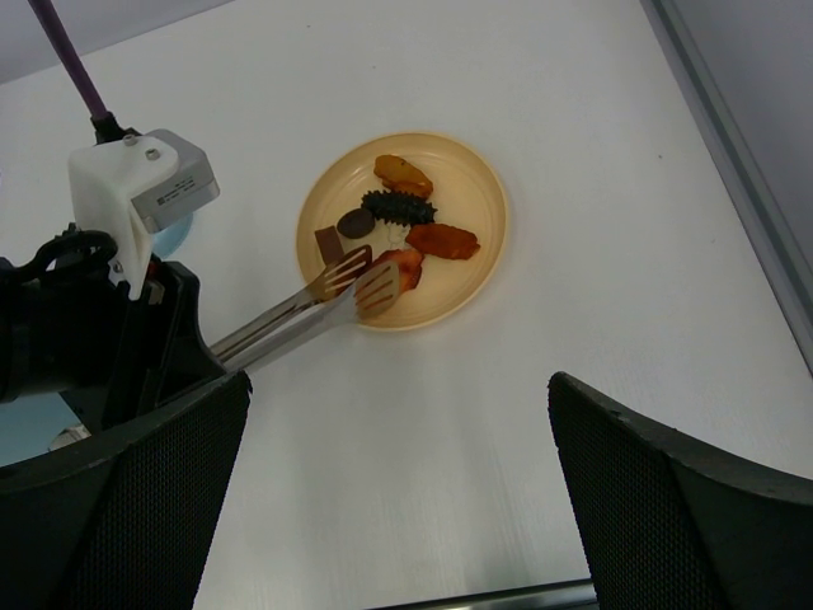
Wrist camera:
<question>The plate near (466,197), left or right of the fingertips, and how much?</question>
<answer>6.2 centimeters to the right</answer>
<question>Along the direction of approach, how far does the plate near (466,197) lie ahead of the tips?</question>
<answer>30.3 centimeters</answer>
